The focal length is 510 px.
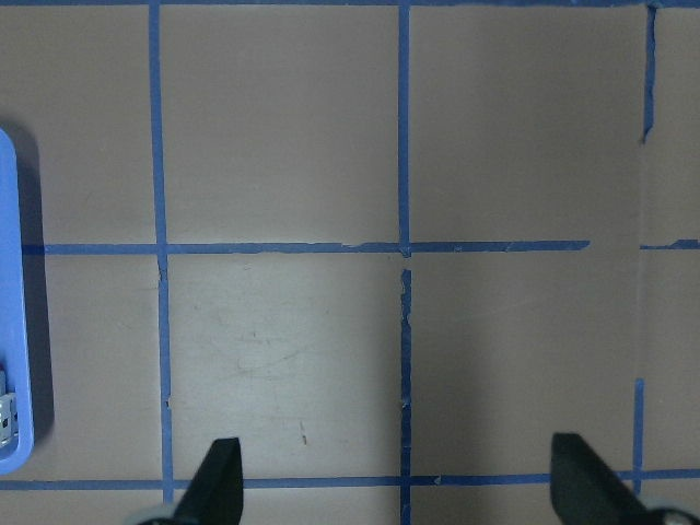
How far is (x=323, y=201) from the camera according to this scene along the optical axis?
49.7 centimetres

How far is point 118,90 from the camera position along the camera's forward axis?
1.590 ft

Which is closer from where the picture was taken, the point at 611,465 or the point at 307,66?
the point at 307,66

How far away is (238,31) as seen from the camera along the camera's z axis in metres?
0.484

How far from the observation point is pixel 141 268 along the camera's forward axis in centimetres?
49.7

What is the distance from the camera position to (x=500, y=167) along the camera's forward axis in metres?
0.500

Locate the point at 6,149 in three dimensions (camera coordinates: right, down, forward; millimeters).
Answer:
(-319, -103, 461)

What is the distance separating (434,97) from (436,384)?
285mm

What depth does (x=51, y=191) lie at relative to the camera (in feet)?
1.607

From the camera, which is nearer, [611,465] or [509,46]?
[509,46]

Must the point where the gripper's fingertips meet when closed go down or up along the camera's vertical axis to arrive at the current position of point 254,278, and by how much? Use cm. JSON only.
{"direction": "up", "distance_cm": 4.2}

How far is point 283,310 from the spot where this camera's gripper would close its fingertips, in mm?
353

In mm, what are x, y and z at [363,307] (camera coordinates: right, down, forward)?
(9, 46, 505)

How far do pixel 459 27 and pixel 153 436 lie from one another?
1.658 ft

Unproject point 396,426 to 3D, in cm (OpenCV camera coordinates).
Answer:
(4.2, 16.7, 51.4)

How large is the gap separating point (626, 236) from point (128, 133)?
0.501 m

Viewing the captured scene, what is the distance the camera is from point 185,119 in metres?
0.488

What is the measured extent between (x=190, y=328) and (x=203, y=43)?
0.277 meters

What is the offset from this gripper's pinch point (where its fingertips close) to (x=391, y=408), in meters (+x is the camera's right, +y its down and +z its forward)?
(0.025, 0.090, 0.352)

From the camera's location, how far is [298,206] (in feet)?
1.629

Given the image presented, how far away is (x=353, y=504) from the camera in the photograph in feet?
1.700

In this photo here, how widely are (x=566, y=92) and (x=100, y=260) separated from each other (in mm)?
486

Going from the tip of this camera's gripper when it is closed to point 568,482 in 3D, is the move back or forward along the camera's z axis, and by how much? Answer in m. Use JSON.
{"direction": "back", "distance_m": 0.026}

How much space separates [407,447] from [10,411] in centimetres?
38.7
